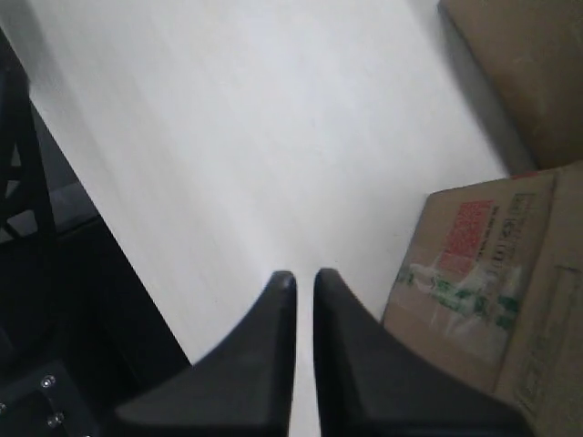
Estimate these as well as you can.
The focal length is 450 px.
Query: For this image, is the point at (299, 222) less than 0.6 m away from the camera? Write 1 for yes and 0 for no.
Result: 1
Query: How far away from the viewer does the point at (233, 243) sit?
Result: The depth is 34.5 cm.
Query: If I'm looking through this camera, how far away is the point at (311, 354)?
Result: The point at (311, 354) sits about 34.8 cm away.
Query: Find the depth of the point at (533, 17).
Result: It's 27.1 cm away.
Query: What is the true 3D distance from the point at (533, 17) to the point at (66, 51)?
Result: I get 31.8 cm.
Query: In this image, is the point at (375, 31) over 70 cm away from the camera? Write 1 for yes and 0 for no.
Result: 0
